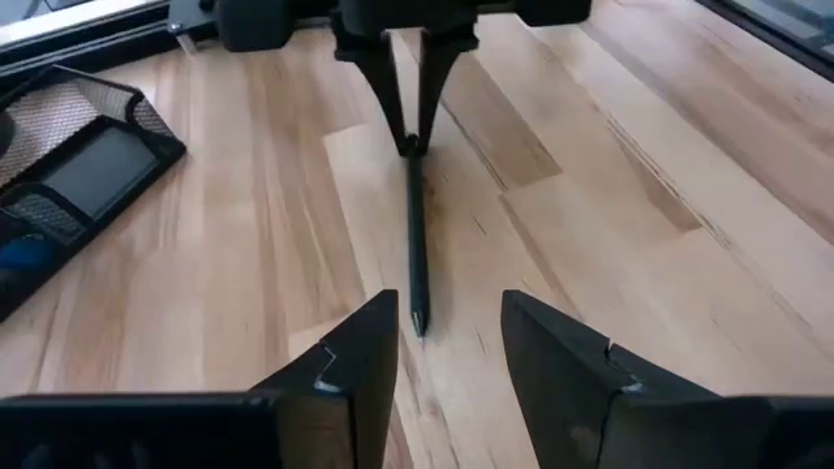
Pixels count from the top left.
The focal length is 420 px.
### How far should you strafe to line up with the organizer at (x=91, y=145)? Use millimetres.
273 millimetres to the left

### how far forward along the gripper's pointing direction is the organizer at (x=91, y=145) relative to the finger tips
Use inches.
9.5 inches

